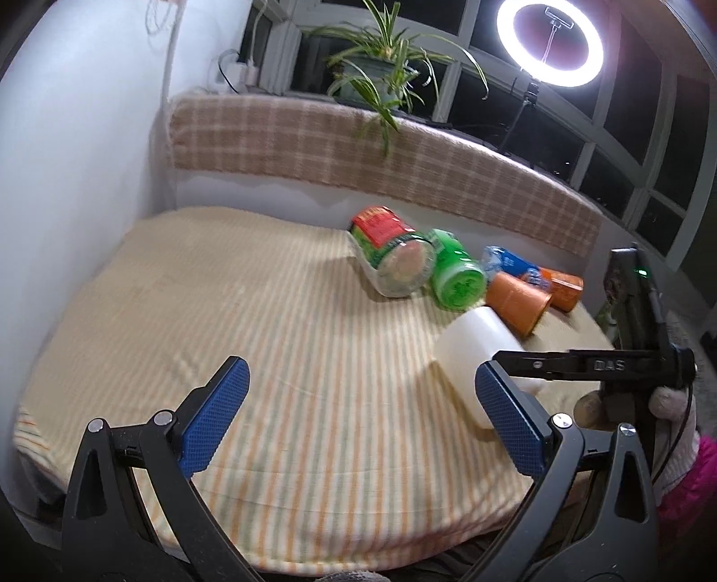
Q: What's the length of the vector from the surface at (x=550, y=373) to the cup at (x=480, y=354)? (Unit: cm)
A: They're about 7 centimeters apart.
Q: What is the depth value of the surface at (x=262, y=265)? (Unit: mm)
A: Somewhere near 324 millimeters.
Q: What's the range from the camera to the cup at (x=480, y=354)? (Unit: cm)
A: 20 centimeters, roughly.
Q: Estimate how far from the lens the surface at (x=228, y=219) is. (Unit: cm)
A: Looks like 39 centimeters.
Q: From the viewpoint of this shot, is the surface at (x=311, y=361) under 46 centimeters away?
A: yes
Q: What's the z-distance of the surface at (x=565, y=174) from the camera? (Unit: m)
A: About 1.12 meters.
